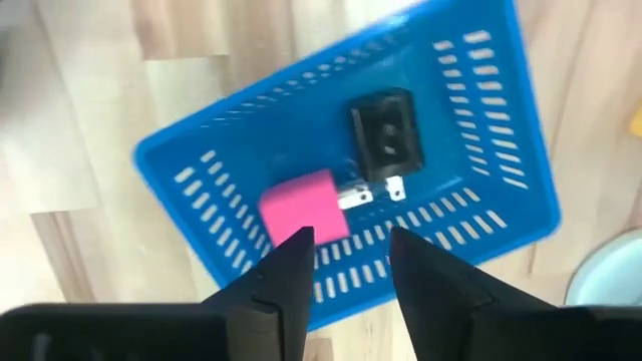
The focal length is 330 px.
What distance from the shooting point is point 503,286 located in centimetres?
6.6

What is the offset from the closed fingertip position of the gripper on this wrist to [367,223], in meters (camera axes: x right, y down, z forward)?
(0.017, 0.006, 0.086)

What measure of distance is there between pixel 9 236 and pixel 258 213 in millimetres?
153

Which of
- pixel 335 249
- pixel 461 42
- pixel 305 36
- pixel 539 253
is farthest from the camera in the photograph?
pixel 539 253

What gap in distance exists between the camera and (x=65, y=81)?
16.8 cm

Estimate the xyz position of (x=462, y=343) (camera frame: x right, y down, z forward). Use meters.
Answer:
(0.027, 0.031, 0.062)

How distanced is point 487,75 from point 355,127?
5.9 centimetres

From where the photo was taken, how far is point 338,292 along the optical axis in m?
0.165

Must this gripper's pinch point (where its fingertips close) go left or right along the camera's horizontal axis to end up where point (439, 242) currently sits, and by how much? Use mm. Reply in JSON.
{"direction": "right", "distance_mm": 49}

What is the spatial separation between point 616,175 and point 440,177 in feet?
0.369

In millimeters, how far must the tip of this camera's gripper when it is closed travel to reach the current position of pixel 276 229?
61

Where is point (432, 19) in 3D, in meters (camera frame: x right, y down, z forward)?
(0.044, -0.066, 0.130)

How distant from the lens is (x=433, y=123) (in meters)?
0.182

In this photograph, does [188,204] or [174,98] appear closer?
[188,204]

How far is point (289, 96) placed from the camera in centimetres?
17.3

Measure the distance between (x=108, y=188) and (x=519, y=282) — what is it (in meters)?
0.271

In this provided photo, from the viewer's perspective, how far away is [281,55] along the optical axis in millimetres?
169

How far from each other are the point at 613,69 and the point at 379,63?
0.428 ft

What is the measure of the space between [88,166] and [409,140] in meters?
0.177

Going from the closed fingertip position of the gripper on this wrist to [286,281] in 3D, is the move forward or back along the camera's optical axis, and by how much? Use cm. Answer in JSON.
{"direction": "back", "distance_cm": 4.2}

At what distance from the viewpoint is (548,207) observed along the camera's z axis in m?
0.140

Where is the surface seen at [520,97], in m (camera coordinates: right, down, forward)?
(0.077, -0.033, 0.126)

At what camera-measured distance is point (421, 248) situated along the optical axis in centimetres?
8.6

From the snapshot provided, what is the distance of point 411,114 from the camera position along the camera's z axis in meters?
0.149

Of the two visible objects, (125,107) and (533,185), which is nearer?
(533,185)

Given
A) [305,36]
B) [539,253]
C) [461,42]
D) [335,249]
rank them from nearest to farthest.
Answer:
[461,42] < [305,36] < [335,249] < [539,253]

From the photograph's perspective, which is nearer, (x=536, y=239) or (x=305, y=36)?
(x=536, y=239)
